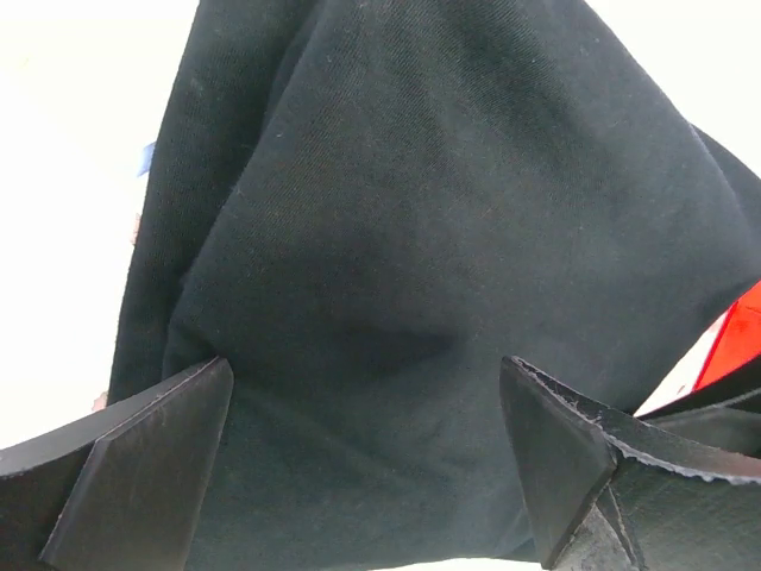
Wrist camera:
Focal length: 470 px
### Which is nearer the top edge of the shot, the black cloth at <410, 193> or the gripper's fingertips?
The black cloth at <410, 193> is closer to the top edge than the gripper's fingertips.

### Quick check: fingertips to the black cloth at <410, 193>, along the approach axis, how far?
3.0 cm along the approach axis.

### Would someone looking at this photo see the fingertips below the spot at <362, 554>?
No.

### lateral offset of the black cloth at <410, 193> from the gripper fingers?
It's 1.5 cm to the right.

